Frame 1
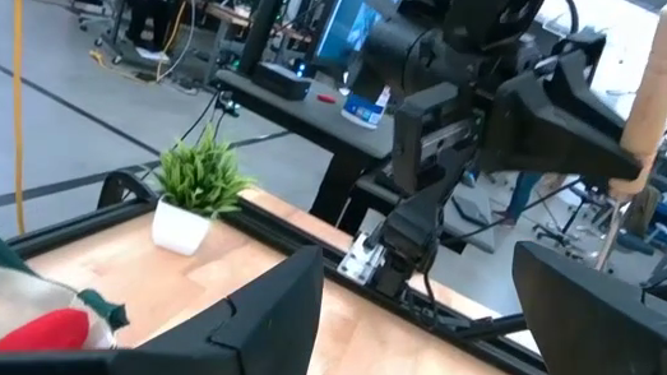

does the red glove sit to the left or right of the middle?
left
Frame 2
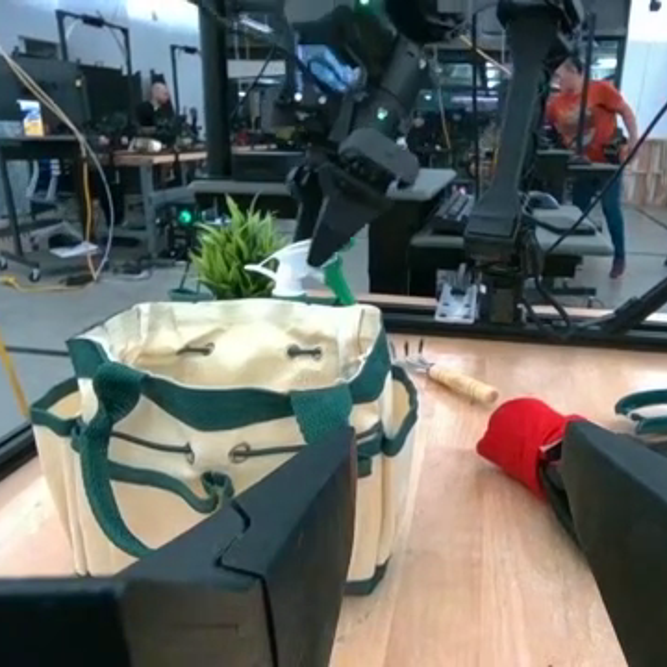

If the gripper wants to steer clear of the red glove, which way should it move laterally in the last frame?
left
